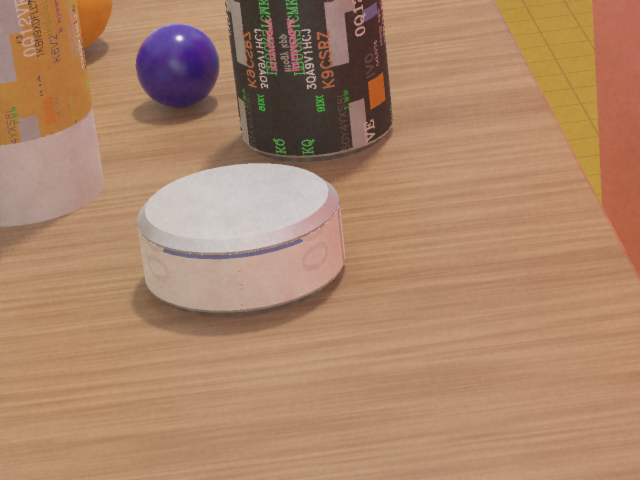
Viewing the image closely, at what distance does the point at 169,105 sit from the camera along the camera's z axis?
3.541 feet

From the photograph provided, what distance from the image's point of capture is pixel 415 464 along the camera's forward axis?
2.449 feet

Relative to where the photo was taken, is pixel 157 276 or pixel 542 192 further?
pixel 542 192

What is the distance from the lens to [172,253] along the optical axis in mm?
859

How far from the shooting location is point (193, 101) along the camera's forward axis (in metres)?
1.08

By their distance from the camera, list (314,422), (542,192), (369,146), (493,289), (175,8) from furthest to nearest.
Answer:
(175,8) > (369,146) > (542,192) > (493,289) > (314,422)

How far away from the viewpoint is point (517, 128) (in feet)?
3.34

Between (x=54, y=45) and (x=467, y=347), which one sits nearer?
(x=467, y=347)

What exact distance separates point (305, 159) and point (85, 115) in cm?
10.6

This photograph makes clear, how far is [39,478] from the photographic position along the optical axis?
76.4 centimetres

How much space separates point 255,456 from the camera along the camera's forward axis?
2.501 ft

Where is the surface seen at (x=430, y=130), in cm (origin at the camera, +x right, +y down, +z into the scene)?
(5.3, -5.3, 102.8)

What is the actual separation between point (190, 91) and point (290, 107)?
94 millimetres

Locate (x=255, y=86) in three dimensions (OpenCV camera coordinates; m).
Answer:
(-0.030, -0.072, 0.997)

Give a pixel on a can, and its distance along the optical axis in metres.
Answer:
[241, 239], 0.851 metres

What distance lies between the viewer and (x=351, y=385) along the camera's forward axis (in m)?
0.80

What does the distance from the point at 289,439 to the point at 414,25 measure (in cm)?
44.6

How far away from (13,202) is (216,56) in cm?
16.0
